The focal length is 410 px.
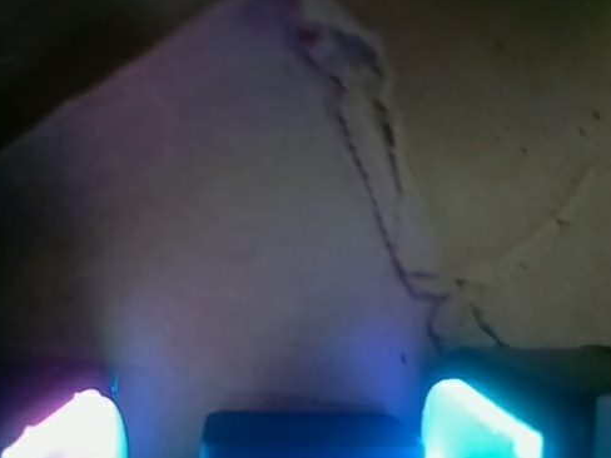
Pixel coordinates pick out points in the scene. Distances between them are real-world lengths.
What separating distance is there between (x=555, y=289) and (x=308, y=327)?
0.176 ft

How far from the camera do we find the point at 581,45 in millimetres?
101

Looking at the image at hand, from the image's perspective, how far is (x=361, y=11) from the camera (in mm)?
93

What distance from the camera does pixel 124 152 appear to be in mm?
77

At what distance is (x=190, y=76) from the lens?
0.081 metres

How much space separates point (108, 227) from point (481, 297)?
0.076m

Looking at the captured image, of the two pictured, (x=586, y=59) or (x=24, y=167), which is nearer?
(x=24, y=167)

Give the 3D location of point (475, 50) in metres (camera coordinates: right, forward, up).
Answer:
(0.038, 0.096, 0.040)

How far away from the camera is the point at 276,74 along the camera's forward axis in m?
0.084

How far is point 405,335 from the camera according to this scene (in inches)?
3.22

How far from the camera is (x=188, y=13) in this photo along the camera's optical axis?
3.26 inches

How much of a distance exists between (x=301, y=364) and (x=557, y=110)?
3.17 inches

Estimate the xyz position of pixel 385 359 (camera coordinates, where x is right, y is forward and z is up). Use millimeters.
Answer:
(15, 80, -25)

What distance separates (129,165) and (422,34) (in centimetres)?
7.0

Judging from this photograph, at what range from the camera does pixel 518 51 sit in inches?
3.85

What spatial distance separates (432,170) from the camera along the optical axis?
90 mm

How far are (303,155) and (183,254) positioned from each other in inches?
1.20

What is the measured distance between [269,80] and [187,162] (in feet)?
0.077

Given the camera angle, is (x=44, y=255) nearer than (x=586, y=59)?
Yes

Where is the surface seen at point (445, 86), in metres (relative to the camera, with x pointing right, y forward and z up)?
(0.030, 0.094, 0.031)
